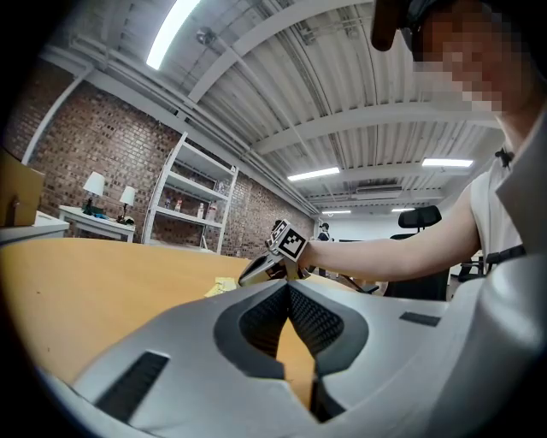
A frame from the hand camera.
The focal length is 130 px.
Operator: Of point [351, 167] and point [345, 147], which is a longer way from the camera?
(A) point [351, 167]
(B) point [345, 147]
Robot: (A)
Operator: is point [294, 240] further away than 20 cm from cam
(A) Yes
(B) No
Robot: (A)
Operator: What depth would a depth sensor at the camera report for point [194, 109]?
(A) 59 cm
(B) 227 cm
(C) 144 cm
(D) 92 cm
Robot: (C)
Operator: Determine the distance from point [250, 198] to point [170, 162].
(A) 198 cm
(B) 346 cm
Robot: (A)
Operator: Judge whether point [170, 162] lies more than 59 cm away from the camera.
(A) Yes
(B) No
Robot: (A)
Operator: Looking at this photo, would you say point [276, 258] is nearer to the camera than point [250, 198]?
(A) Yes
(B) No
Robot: (A)
